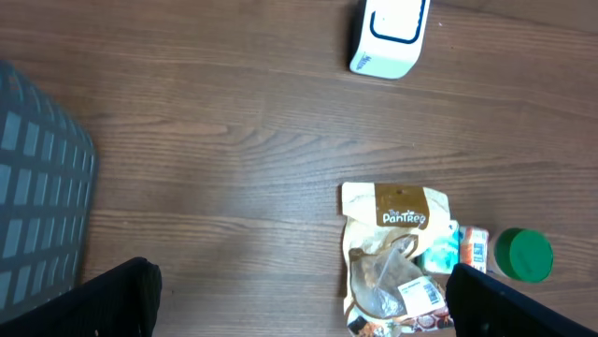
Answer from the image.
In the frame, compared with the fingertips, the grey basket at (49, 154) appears higher.
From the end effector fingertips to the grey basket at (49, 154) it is 10.5 inches.
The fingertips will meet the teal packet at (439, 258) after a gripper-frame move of 7.6 inches right, 8.7 inches down and 9.9 inches forward.
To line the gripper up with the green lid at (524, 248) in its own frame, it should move 11.2 inches right and 7.2 inches down.
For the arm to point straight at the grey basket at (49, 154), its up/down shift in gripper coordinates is 1.1 inches down.
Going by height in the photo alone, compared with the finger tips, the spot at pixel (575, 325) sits lower.
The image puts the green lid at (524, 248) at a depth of 14.9 inches.
